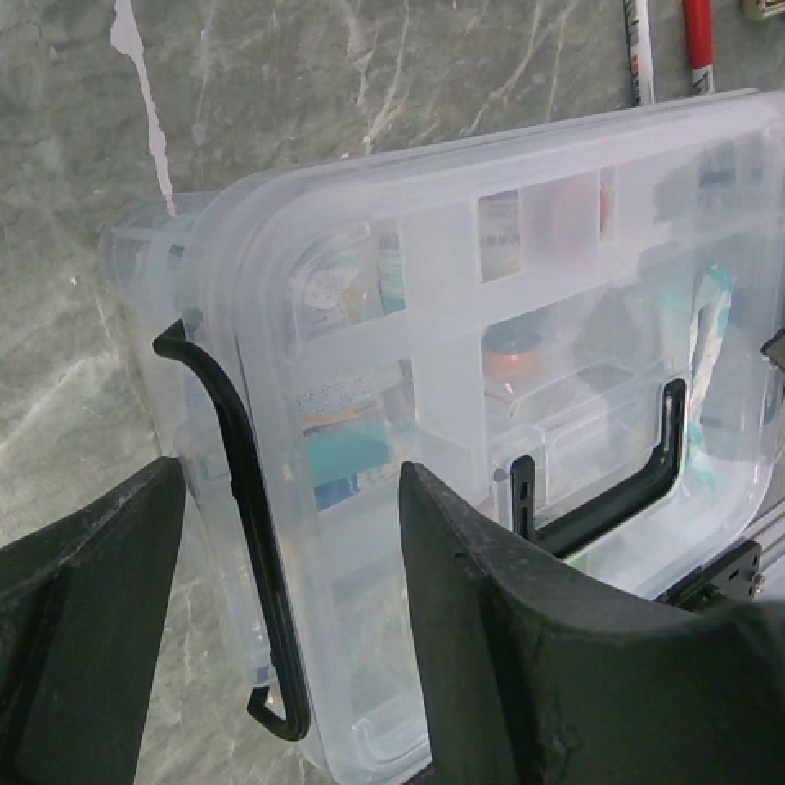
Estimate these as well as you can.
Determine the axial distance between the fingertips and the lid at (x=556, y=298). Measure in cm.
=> 4
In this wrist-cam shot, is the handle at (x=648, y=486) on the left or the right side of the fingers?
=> right
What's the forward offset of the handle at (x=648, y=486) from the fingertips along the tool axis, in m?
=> 0.03
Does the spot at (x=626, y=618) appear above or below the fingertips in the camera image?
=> below
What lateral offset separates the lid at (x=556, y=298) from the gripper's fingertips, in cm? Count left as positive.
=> -6
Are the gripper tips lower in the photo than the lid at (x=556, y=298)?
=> yes
